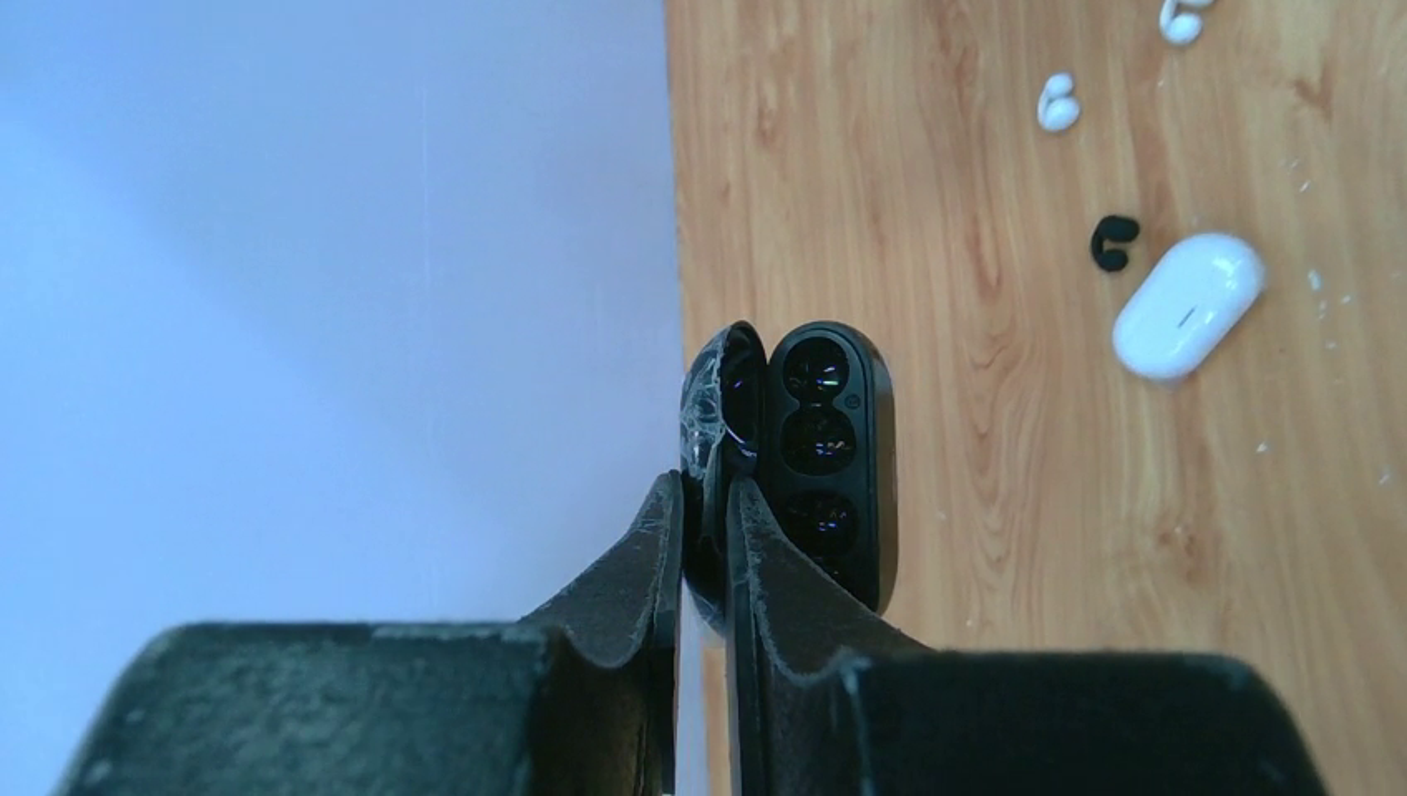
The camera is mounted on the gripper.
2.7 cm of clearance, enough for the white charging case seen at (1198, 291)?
No.
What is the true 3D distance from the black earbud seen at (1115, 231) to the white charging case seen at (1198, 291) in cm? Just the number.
5.8
